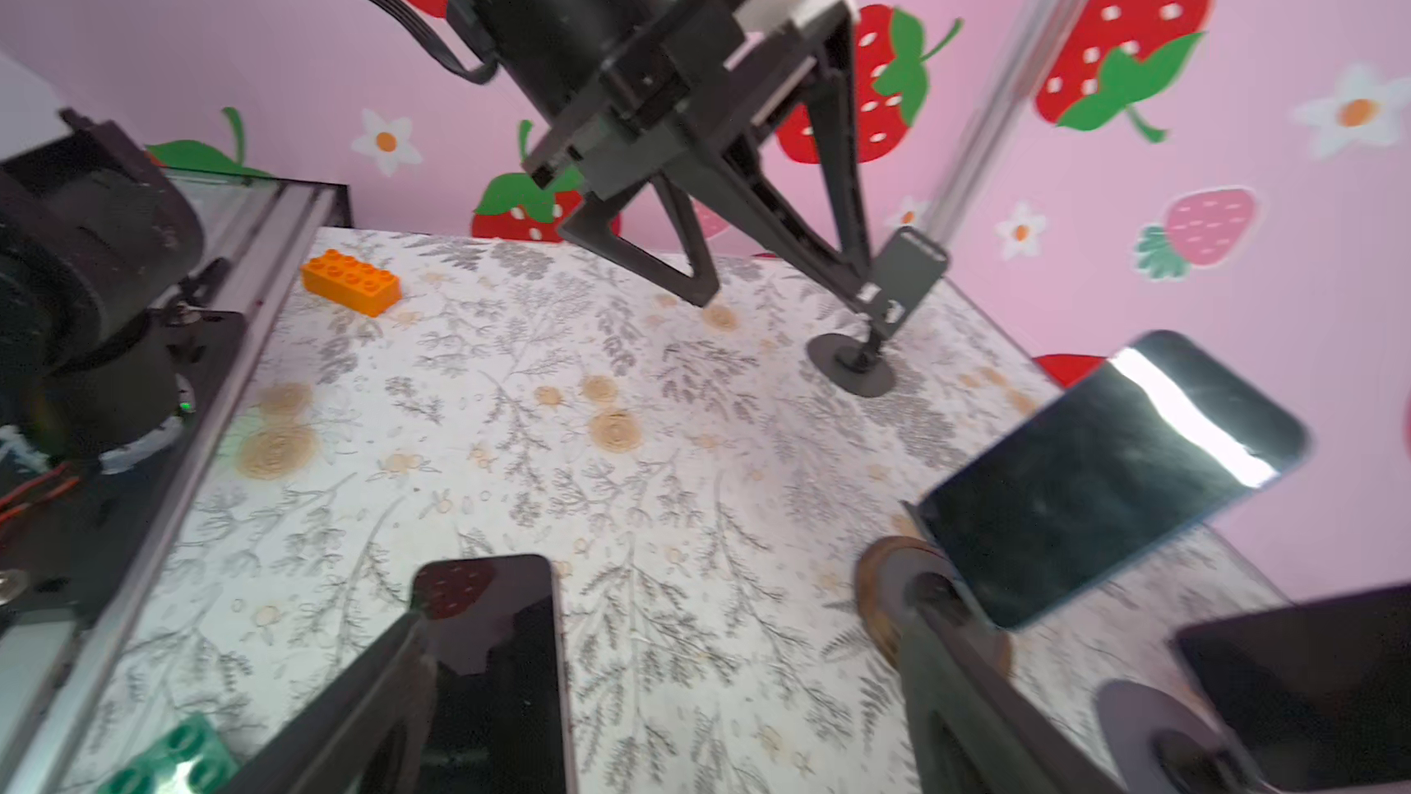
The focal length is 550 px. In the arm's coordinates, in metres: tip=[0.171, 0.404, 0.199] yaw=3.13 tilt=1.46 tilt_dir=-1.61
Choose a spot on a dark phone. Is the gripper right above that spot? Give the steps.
Dark phone: pixel (492, 782)
Going straight down, the gripper lands: below the image
Gap right in the image: about -0.025 m
Gap up in the image: about 0.043 m
Image right, in the arm's axes = (cos(yaw), sin(yaw)) = (cos(3.13), sin(3.13)) = (-1.000, 0.012)
Image up, in the arm's axes = (-sin(yaw), cos(yaw)) = (-0.012, -1.000)
Move = gap right * image right + gap up * image up = -0.025 * (-1.000, 0.012) + 0.043 * (-0.012, -1.000) = (0.024, -0.043) m
Target = tip + move = (0.171, 0.404) + (0.024, -0.043) = (0.195, 0.361) m
Length of the move = sqrt(0.024^2 + (-0.043)^2) = 0.049 m
Lined up (within 0.02 m)? 0.049 >= 0.02, so no
